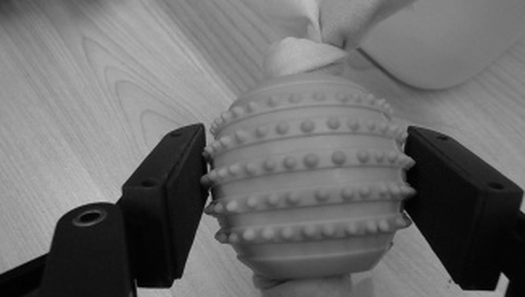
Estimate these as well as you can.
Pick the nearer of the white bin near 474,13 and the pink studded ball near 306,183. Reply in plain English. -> The closer one is the pink studded ball.
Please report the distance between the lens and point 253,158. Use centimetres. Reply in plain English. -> Point 253,158 sits about 8.2cm away.
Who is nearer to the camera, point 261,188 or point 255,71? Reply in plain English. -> Should be point 261,188.
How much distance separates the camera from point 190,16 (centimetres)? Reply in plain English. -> 23.9cm.
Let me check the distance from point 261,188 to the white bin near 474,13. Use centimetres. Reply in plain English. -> Straight line: 15.1cm.
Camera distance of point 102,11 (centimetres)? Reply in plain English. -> 24.6cm or so.
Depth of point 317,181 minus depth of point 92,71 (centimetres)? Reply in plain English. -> Around -15.3cm, I think.
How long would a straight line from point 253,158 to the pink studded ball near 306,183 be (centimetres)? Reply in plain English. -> They're about 1.4cm apart.
